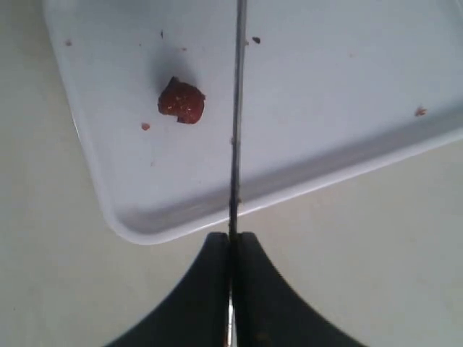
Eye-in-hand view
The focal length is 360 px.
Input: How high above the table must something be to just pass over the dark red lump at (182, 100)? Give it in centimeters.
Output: 2.6 centimetres
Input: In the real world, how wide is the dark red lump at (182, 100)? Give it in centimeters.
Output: 2.6 centimetres
